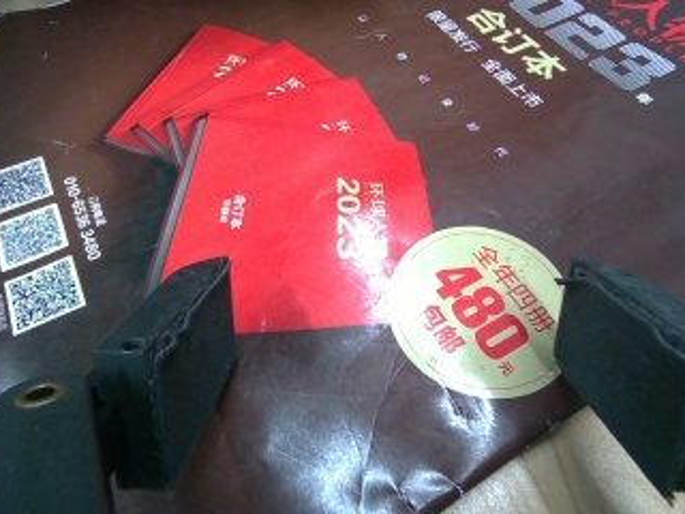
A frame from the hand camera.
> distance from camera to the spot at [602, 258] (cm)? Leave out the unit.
11.4
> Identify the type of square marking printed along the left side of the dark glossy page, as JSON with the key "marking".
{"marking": "QR code"}
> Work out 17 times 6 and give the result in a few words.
It's 102.
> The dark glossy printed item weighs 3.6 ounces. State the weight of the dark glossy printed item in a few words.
3.6 ounces
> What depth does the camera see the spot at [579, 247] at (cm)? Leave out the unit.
11.5
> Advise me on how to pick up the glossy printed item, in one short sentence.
Grip it gently by an edge and support it from below so the paper doesn't crease or tear.
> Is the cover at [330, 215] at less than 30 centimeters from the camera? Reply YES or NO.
YES
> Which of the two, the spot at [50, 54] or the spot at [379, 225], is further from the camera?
spot at [50, 54]
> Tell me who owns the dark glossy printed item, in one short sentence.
I can't tell who owns it from the photo.
